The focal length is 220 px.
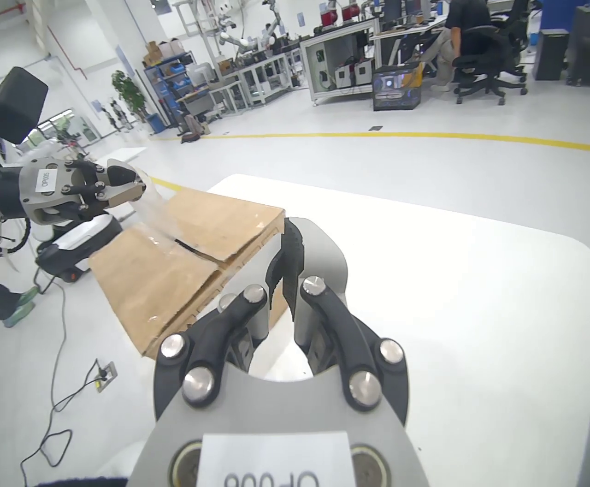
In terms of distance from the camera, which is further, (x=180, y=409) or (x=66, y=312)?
(x=66, y=312)

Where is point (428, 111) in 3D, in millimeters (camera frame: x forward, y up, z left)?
(2193, 1300, -1480)

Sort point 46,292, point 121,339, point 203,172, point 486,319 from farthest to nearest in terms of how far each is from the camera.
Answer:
point 203,172 → point 46,292 → point 121,339 → point 486,319

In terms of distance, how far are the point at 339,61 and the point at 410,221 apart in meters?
3.54

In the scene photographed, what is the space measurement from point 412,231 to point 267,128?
3281mm

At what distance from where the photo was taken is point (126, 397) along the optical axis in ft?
3.20

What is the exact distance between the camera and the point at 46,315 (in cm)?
158.5

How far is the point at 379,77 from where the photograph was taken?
2372mm

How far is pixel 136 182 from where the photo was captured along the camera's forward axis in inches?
11.13

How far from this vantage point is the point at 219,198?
398 millimetres

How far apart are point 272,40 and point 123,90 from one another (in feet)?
12.50

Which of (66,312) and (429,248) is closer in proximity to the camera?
(429,248)

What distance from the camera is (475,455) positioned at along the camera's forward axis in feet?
0.64

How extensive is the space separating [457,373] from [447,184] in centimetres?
148.2

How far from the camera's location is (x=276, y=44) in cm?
426.4

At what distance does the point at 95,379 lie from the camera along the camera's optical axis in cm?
107.6

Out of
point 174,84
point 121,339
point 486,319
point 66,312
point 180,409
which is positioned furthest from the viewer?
point 174,84

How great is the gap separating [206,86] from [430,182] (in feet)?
16.44

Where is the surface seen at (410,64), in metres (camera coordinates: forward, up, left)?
(2.167, 1.798, -1.299)

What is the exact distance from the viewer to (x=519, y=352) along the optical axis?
0.789 ft

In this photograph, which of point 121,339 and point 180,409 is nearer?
point 180,409

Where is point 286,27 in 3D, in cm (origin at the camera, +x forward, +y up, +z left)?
(460.7, 460.0, 1.0)

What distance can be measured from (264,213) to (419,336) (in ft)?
0.91
